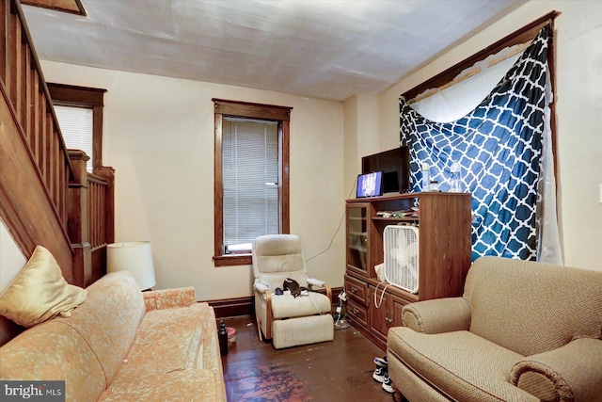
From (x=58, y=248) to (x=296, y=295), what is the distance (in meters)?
1.95

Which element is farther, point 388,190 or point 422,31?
point 388,190

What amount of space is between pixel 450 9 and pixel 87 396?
10.5 ft

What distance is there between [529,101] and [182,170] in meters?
3.29

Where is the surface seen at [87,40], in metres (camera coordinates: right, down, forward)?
(-1.90, -1.42, 2.50)

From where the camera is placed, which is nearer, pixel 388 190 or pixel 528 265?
pixel 528 265

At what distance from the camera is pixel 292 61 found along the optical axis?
9.45ft

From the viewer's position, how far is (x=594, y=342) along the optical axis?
140cm

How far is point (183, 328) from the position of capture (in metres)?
2.06

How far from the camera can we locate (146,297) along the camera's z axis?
8.09 ft

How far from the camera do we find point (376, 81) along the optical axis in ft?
11.0

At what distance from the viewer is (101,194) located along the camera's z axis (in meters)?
2.86

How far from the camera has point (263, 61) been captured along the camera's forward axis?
9.46 ft

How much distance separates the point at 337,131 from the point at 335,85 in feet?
2.30

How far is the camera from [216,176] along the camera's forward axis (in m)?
3.40

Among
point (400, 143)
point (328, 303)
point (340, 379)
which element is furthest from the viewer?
point (400, 143)

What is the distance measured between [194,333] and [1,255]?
1.16 m

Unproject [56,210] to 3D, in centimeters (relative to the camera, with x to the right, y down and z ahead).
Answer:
(-157, 6, 181)

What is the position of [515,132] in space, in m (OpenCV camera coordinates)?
(1.60, -0.51, 2.09)

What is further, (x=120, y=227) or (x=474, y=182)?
(x=120, y=227)

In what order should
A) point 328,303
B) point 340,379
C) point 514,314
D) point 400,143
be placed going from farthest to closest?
point 400,143 → point 328,303 → point 340,379 → point 514,314

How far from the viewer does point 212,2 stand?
2029 millimetres

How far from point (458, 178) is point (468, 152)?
0.79 ft
